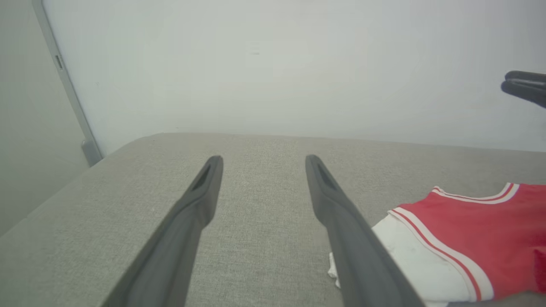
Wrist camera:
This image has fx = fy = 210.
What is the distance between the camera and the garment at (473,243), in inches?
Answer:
It's 7.9 inches away.
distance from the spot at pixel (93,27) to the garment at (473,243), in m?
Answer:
approx 0.907 meters
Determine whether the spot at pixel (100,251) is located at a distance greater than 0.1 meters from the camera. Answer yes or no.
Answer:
Yes.
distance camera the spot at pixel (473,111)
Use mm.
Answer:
571 millimeters or so.
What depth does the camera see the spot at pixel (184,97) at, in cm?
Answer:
It's 63.8 centimeters away.
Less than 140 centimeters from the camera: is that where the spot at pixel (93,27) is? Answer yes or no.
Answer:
Yes.
